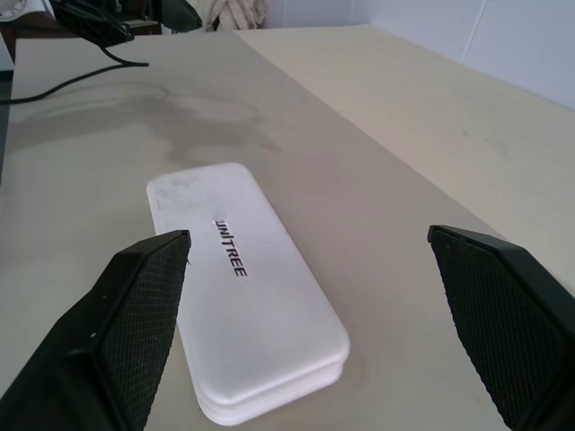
At what distance from the camera does the spot at pixel (509, 323) appear? Use a full sentence.
=> The distance from the camera to the spot at pixel (509, 323) is 67 mm.
What depth would a depth sensor at the camera report for the spot at pixel (481, 348)? Use a full sentence.
=> The spot at pixel (481, 348) is at a depth of 76 mm.
how about the spot at pixel (403, 168), is it farther than 280 mm from the camera
True or false?
=> true
Tell me if the spot at pixel (252, 374) is nearer to the camera than 300 mm. True or false?
=> true
Compute the norm of the vector from the spot at pixel (307, 408) to the spot at pixel (317, 383). Use a full sentence.
=> A straight line from the spot at pixel (307, 408) to the spot at pixel (317, 383) would be 13 mm long.
When you look at this photo, can you tell me which of the two, the spot at pixel (466, 270) or the spot at pixel (307, 408), is positioned farther away from the camera that took it? Use a full sentence.
=> Between the spot at pixel (466, 270) and the spot at pixel (307, 408), the one lying at greater depth is the spot at pixel (307, 408).
Quick one: depth of the spot at pixel (317, 383)? Use a full sentence.
=> The distance from the camera to the spot at pixel (317, 383) is 190 mm.
Find the distance between the spot at pixel (481, 348) and the spot at pixel (403, 168). Use a full sentence.
=> The actual distance between the spot at pixel (481, 348) and the spot at pixel (403, 168) is close to 343 mm.
